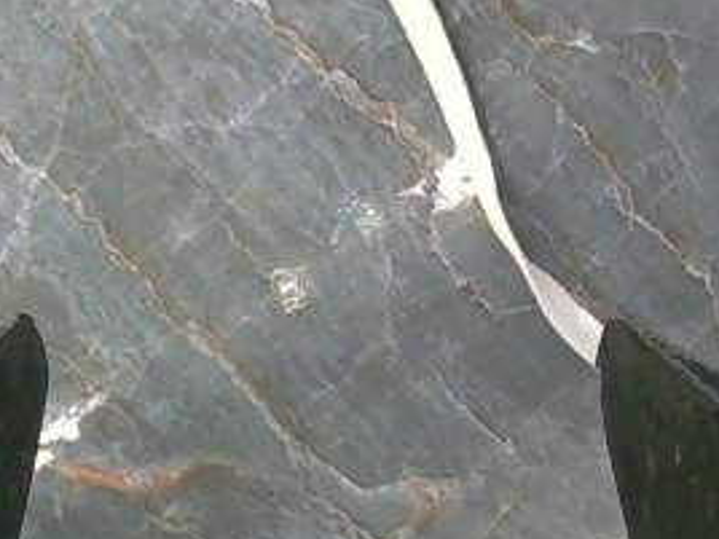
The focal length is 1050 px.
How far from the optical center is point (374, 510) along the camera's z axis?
10.04 inches

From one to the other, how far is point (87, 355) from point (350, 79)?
3.87 inches

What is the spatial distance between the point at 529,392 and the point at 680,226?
0.050 meters

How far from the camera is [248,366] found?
0.251 meters

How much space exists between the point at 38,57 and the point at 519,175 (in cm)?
11.4

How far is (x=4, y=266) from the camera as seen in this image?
260mm

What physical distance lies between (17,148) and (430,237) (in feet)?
0.334

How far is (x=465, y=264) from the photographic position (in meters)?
0.230

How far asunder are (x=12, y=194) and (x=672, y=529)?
18.4cm

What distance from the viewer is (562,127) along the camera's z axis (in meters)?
0.216

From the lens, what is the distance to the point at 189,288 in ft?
0.817

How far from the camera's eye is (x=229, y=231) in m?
0.242

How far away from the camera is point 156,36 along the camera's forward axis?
0.231 metres

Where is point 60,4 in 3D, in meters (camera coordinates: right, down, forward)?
(-0.068, -0.061, 0.235)

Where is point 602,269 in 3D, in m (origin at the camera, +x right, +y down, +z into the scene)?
(0.051, 0.000, 0.223)

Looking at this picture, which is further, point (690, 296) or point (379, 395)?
point (379, 395)

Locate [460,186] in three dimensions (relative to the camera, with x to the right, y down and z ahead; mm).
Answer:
(21, -18, 225)

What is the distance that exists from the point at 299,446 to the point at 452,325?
5.0cm

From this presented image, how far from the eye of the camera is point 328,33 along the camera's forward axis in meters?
0.222
